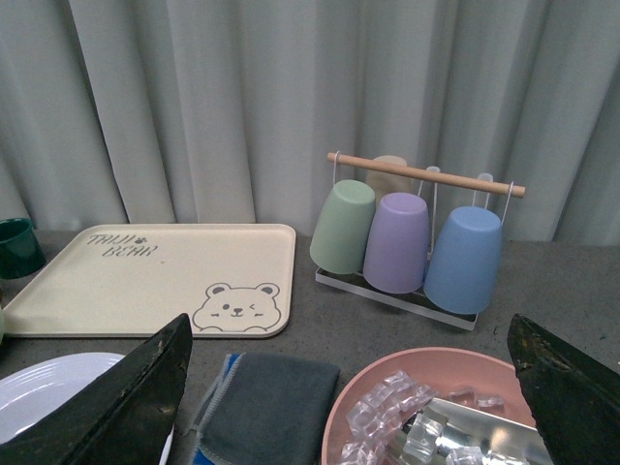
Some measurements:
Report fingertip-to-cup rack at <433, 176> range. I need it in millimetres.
roughly 439 mm
